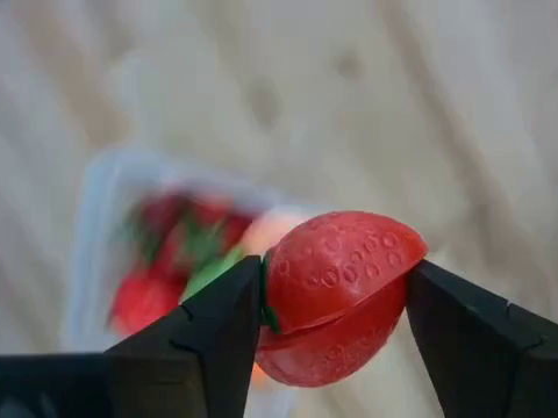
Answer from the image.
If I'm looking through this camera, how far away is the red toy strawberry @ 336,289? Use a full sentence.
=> Seen from the camera, the red toy strawberry @ 336,289 lies at a depth of 0.088 m.
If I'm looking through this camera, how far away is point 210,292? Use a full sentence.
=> Seen from the camera, point 210,292 lies at a depth of 0.080 m.
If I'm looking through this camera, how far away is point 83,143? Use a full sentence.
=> Seen from the camera, point 83,143 lies at a depth of 0.314 m.
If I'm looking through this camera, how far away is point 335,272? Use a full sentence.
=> Seen from the camera, point 335,272 lies at a depth of 0.089 m.
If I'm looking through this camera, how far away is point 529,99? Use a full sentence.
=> Seen from the camera, point 529,99 lies at a depth of 0.242 m.
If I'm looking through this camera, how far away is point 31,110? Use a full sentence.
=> Seen from the camera, point 31,110 lies at a depth of 0.317 m.
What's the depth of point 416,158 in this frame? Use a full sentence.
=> In camera coordinates, point 416,158 has a depth of 0.266 m.
